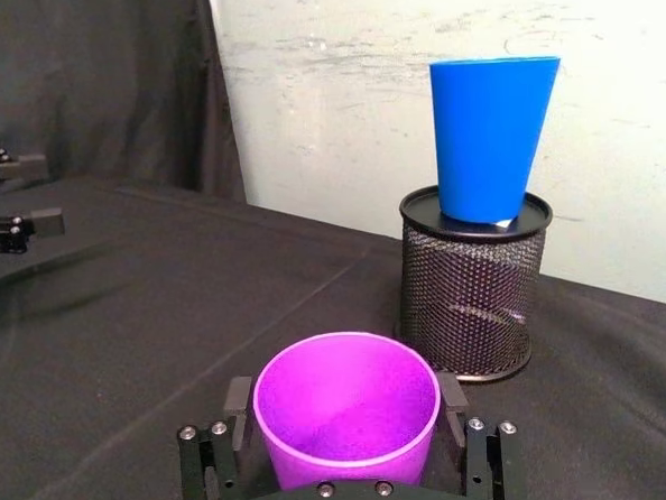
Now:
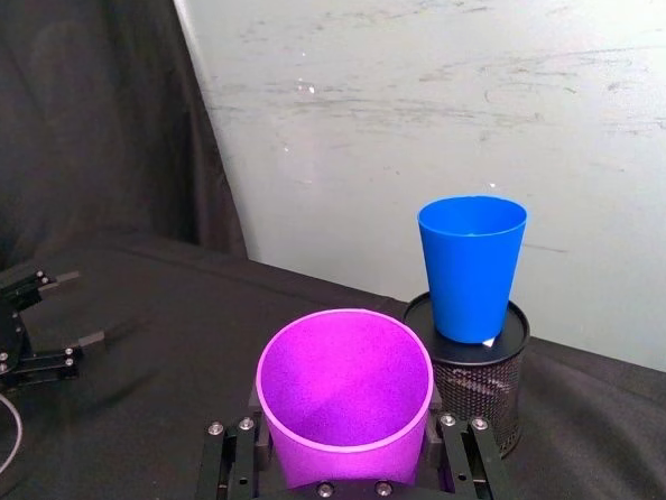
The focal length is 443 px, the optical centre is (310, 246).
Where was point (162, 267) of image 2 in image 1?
[148, 205]
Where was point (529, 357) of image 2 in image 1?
[543, 285]
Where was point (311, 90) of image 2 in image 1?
[322, 46]
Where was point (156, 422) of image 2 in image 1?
[114, 327]
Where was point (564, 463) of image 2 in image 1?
[583, 383]
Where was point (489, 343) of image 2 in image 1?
[502, 225]
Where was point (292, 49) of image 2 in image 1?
[306, 2]
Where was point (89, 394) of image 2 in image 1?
[45, 301]
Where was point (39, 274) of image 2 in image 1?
[0, 151]
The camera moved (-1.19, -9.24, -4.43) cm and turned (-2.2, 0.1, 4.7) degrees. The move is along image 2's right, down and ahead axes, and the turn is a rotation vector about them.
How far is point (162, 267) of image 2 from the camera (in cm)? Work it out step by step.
Same point in image 1: (148, 205)
Lens distortion: small
Without the rotation = (148, 205) rotated by (2.2, -0.1, -4.7) degrees = (143, 201)
Disparity in y = 201 - 267 = -66 px
Pixels from centre = 201 - 246 = -45 px
Depth = (focal length * move down - pixels from centre * move ahead) / disparity = (443 * (-9.24) - (-45) * (-4.43)) / (-66) = (-4093.32 - 199.35) / (-66) = -4292.67 / (-66) = 65.0 cm
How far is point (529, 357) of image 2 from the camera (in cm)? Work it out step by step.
Same point in image 1: (543, 285)
Lens distortion: small
Without the rotation = (543, 285) rotated by (2.2, -0.1, -4.7) degrees = (543, 249)
Disparity in y = 249 - 357 = -108 px
Pixels from centre = 249 - 246 = 3 px
Depth = (focal length * move down - pixels from centre * move ahead) / disparity = (443 * (-9.24) - 3 * (-4.43)) / (-108) = (-4093.32 - (-13.29)) / (-108) = -4080.03 / (-108) = 37.8 cm
